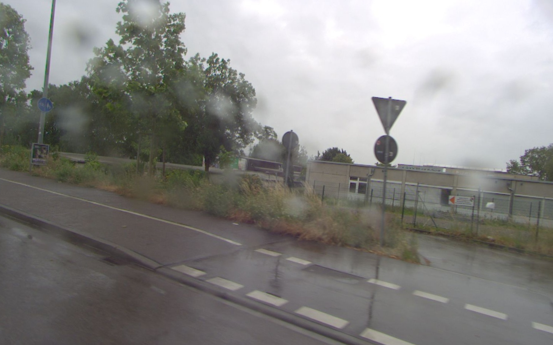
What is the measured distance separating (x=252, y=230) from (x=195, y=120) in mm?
36426

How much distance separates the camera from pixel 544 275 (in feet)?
39.2

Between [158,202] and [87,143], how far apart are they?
54575mm

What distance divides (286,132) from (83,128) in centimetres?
5211

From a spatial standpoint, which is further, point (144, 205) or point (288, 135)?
point (288, 135)

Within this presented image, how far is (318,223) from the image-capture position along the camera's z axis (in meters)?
8.73

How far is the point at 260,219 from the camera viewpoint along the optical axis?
9.29 metres

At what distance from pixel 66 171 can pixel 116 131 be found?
4737 cm

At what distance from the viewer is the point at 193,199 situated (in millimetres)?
10768

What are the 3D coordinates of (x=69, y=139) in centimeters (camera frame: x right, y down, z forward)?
(-3045, -475, 5509)

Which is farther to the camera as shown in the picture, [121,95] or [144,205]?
[121,95]

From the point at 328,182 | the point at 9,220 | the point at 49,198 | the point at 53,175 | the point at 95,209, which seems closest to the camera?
the point at 9,220

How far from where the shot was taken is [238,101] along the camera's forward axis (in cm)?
4581

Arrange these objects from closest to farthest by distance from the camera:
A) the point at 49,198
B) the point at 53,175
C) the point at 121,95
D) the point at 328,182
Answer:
1. the point at 49,198
2. the point at 121,95
3. the point at 53,175
4. the point at 328,182

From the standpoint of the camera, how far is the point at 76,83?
5654 centimetres

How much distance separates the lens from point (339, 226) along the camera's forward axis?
335 inches

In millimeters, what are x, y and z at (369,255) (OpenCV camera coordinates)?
(1920, 1656, 7715)

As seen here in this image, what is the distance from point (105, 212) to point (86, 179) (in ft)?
18.9

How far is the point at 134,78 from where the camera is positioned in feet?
42.9

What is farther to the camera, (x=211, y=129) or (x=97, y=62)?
(x=211, y=129)

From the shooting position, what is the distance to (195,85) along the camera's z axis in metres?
13.6

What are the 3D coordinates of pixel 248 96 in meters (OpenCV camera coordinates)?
(-3.49, -9.13, 46.82)

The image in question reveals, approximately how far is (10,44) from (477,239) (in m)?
24.3
